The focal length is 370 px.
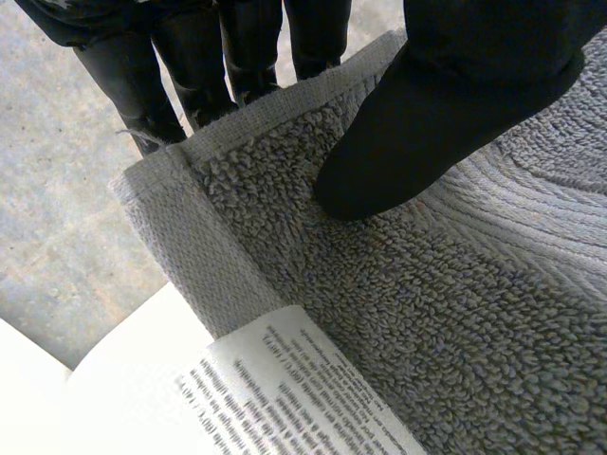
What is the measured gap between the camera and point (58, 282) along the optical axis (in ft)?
1.49

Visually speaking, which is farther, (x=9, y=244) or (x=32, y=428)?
(x=9, y=244)

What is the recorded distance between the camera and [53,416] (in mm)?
367

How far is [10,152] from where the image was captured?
41.4 cm

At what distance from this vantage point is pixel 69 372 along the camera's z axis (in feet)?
1.48

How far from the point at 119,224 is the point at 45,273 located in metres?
0.10

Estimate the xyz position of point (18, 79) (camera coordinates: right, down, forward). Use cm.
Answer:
(-31.1, -16.5, 40.2)

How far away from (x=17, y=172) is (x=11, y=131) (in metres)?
0.04

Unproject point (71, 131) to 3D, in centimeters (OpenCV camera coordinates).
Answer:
(-26.9, -11.5, 42.6)

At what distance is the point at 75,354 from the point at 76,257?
0.13 metres

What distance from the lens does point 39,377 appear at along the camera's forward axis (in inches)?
15.92

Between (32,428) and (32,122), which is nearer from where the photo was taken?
(32,428)

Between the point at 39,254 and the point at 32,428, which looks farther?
the point at 39,254

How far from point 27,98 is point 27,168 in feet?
0.25

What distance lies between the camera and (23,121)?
0.41 meters

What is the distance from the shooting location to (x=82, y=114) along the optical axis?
0.43m

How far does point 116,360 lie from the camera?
0.38 metres
